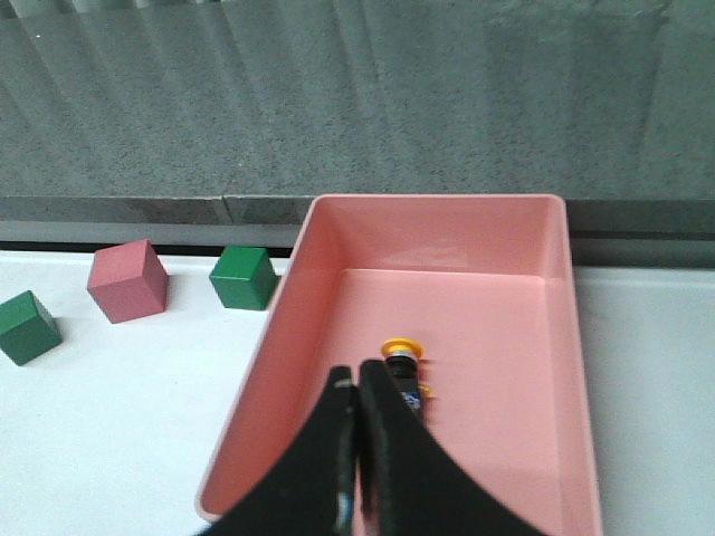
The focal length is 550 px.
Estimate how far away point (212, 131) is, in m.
0.71
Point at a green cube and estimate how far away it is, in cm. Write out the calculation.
Position in the image: (244, 279)
Edges: (241, 309), (246, 247)
Apparent span = √((246 − 241)² + (309 − 247)²) = 62 px
Real span ≈ 6.7 cm
Depth = focal length × real span ÷ apparent span = 550 × 6.7 ÷ 62 = 59.4 cm
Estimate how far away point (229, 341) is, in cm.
57.5
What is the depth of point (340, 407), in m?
0.09
